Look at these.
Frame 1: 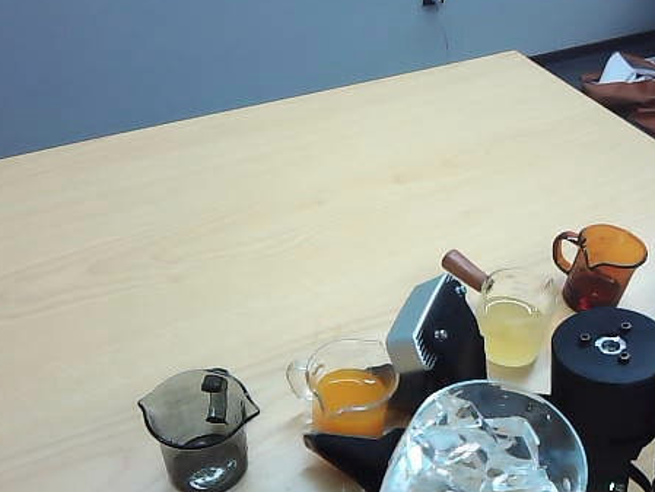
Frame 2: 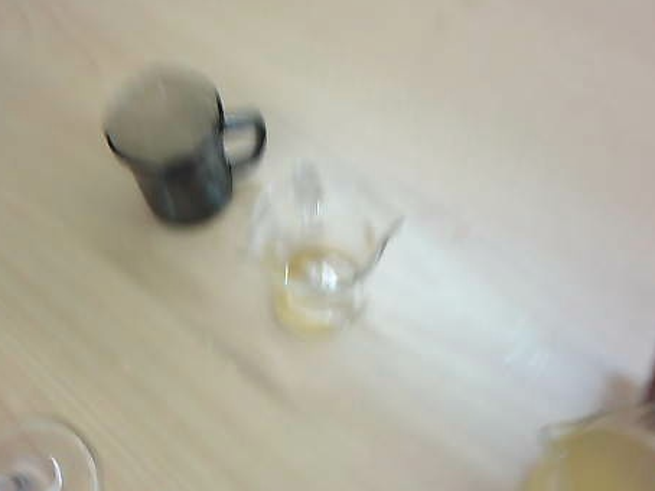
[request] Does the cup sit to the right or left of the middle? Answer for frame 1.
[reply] right
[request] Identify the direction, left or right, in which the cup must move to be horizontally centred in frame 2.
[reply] right
